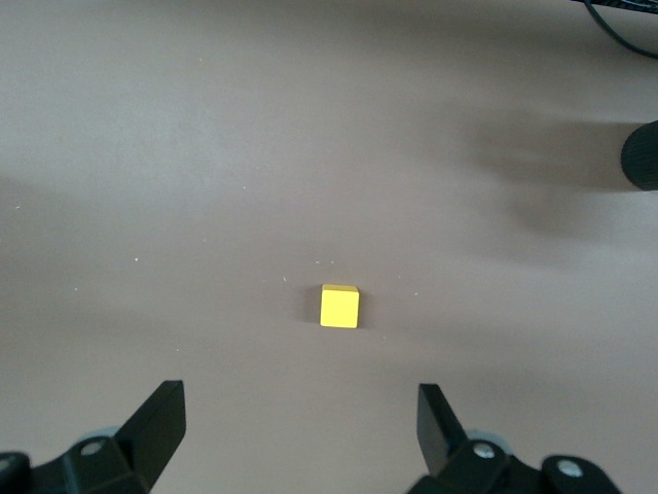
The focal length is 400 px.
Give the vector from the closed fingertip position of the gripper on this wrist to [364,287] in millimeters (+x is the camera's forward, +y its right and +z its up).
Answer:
(422, 59, 2)

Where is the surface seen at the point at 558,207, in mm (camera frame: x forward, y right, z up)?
(574, 330, 60)

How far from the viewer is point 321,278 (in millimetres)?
585

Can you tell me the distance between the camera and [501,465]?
0.324 feet

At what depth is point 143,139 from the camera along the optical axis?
1.880 feet

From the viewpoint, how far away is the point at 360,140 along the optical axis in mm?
570

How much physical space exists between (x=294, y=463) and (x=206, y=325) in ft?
0.83

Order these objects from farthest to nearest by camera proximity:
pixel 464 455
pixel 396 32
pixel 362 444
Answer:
pixel 362 444
pixel 396 32
pixel 464 455

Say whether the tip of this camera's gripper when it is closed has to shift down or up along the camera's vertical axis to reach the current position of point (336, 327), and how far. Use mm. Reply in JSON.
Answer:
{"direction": "down", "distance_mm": 58}

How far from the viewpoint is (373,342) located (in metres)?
0.59

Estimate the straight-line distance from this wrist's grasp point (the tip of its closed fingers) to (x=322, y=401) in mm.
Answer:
468

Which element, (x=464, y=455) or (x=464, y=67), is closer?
(x=464, y=455)

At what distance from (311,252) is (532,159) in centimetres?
34.6

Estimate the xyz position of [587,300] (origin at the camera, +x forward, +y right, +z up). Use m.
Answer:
(0.583, 0.378, -0.076)

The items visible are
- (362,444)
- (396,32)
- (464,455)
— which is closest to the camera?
(464,455)

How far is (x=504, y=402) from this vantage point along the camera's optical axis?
1.957ft

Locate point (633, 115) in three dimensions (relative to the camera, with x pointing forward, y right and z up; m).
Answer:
(0.562, 0.431, 0.189)

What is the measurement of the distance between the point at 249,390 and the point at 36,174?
1.468 feet

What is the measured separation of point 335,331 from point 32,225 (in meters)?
0.48

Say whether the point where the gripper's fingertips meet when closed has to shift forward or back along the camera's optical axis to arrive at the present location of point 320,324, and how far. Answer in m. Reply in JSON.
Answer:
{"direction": "forward", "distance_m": 0.427}

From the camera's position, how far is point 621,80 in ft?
1.83

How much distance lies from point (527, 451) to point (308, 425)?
337 mm

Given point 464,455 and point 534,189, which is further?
point 534,189

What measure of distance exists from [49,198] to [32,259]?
96 millimetres

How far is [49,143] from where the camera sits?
57.5 centimetres

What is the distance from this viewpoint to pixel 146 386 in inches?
23.66

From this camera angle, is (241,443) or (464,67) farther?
(241,443)
